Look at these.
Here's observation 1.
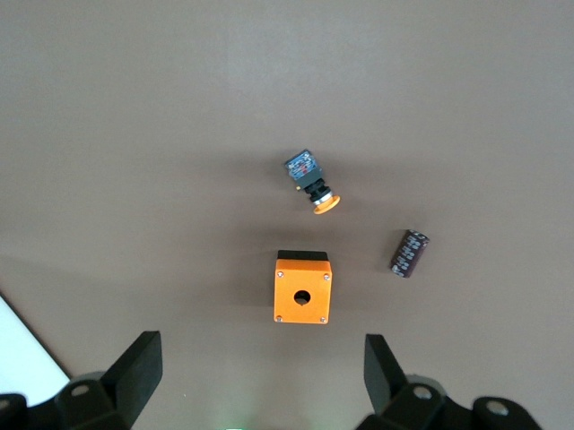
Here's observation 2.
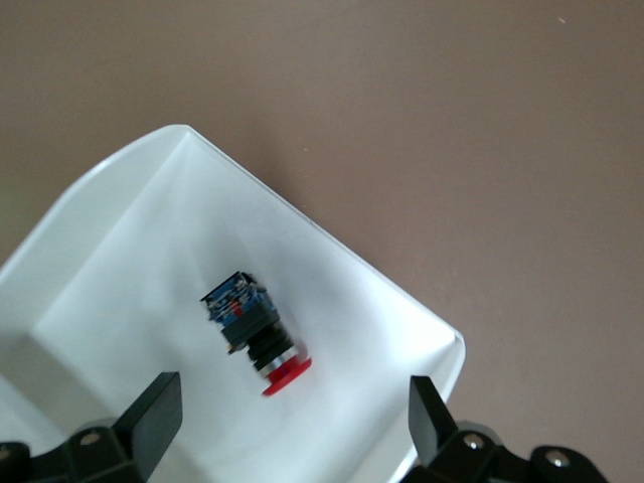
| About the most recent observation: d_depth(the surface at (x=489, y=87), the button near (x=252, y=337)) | 6.5 inches. |
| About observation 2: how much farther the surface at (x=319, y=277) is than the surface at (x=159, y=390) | 5.8 inches. |
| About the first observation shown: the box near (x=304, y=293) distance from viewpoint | 18.5 inches. |
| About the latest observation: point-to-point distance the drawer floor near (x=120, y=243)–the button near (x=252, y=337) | 5.3 inches. |
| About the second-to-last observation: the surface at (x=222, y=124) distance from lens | 17.5 inches. |
